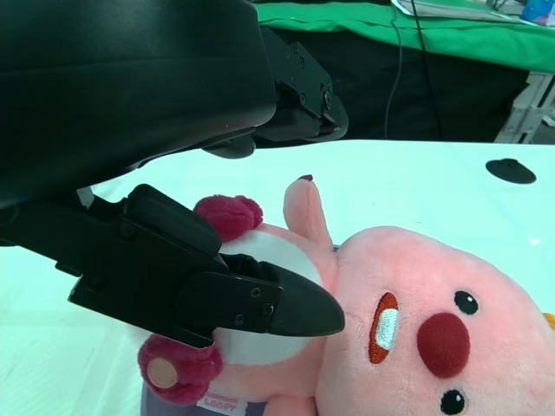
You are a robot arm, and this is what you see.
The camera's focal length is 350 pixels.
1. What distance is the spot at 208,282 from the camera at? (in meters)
Around 0.090 meters
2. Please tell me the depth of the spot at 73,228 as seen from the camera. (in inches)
Around 2.9 inches
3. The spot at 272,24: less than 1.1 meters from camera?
Yes
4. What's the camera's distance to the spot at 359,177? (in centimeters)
Around 41.8 centimeters
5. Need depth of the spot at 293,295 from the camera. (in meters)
Around 0.106 meters
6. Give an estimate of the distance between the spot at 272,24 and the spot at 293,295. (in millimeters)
Around 656 millimeters
